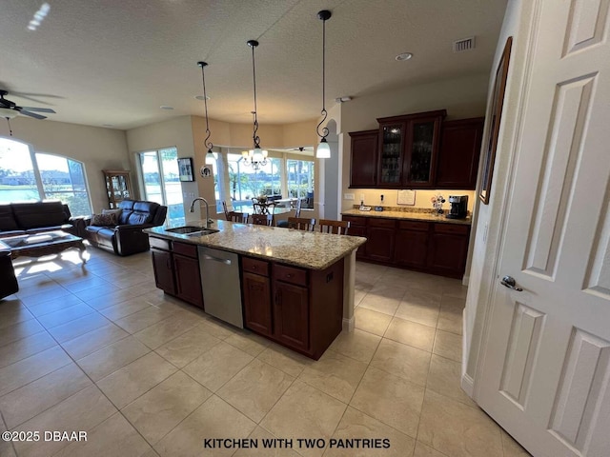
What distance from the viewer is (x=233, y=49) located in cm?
269

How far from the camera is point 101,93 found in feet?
13.2

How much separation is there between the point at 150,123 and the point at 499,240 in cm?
762

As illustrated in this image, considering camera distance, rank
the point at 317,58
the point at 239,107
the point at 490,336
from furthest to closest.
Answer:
the point at 239,107, the point at 317,58, the point at 490,336

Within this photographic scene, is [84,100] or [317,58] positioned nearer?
[317,58]

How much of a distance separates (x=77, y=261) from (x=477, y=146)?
7.23 m

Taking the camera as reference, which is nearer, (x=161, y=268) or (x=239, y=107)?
(x=161, y=268)

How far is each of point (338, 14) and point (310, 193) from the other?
23.7ft

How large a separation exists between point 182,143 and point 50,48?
10.4 ft

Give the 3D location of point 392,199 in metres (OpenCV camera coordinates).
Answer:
(1.57, -0.52, 4.33)

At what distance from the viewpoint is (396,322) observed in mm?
2605

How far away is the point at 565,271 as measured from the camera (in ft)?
3.79

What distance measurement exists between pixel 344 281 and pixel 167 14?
2.87 m

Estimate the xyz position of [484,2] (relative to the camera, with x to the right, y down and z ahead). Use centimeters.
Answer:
(148, -186, 198)

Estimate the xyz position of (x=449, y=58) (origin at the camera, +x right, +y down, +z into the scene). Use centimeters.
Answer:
(174, -205, 290)

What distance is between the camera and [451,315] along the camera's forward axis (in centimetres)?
271

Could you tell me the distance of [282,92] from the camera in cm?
405

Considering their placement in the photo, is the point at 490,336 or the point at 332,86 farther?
the point at 332,86

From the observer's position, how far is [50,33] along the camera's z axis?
232cm

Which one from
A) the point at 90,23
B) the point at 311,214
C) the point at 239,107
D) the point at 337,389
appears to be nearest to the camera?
the point at 337,389

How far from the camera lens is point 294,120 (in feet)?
20.0

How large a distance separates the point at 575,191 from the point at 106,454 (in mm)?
2814

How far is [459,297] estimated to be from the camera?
10.2 feet
